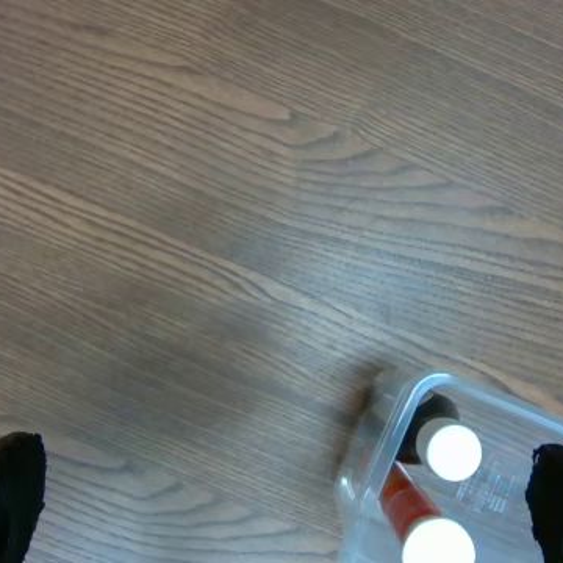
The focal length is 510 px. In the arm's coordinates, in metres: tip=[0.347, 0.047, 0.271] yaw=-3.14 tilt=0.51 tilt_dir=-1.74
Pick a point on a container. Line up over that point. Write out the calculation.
Container: at (482, 501)
Where the gripper would land: (248, 344)
Offset right in the image ~ 0.177 m
Offset up in the image ~ -0.118 m
Image right, in the arm's axes = (cos(yaw), sin(yaw)) = (cos(-3.14), sin(-3.14)) = (-1.000, -0.002)
Image up, in the arm's axes = (-sin(yaw), cos(yaw)) = (0.002, -1.000)
Move = offset right * image right + offset up * image up = 0.177 * (-1.000, -0.002) + (-0.118) * (0.002, -1.000) = (-0.177, 0.118) m
New position = tip + move = (0.347, 0.047) + (-0.177, 0.118) = (0.170, 0.165) m
Distance to move = sqrt((-0.177)**2 + 0.118**2) = 0.213 m
Already lined up (within 0.02 m)? 0.213 >= 0.02, so no
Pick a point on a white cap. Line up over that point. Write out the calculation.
White cap: at (448, 443)
Where the gripper would land: (248, 344)
Offset right in the image ~ 0.101 m
Offset up in the image ~ -0.042 m
Image right, in the arm's axes = (cos(yaw), sin(yaw)) = (cos(-3.14), sin(-3.14)) = (-1.000, -0.002)
Image up, in the arm's axes = (-sin(yaw), cos(yaw)) = (0.002, -1.000)
Move = offset right * image right + offset up * image up = 0.101 * (-1.000, -0.002) + (-0.042) * (0.002, -1.000) = (-0.101, 0.042) m
New position = tip + move = (0.347, 0.047) + (-0.101, 0.042) = (0.246, 0.089) m
Distance to move = sqrt((-0.101)**2 + 0.042**2) = 0.109 m
Already lined up (within 0.02 m)? 0.109 >= 0.02, so no
